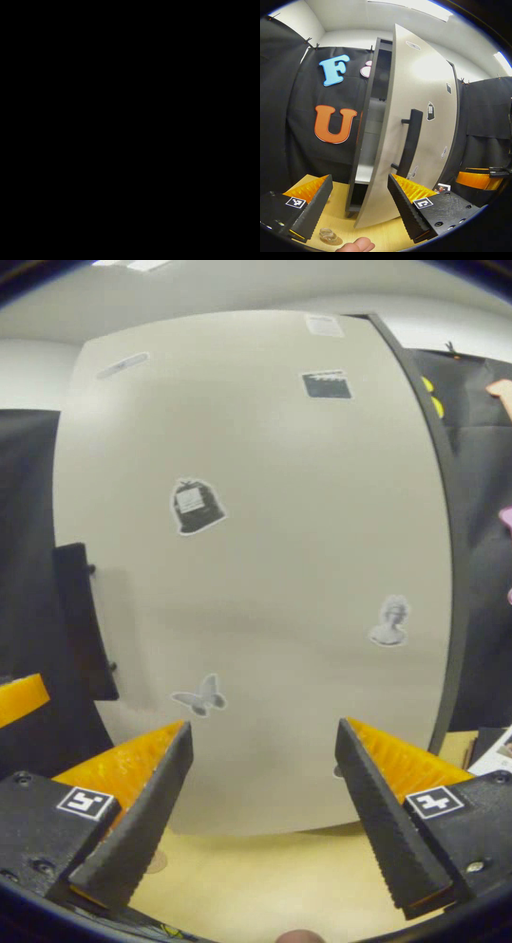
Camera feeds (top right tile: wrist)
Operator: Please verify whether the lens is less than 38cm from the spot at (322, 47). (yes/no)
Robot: No
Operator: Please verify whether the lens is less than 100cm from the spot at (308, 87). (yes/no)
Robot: Yes
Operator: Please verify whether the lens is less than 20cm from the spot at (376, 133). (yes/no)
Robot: No
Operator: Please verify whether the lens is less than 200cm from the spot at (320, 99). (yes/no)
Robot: Yes
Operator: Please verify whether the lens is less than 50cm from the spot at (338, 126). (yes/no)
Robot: No
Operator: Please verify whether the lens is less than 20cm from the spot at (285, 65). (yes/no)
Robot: No
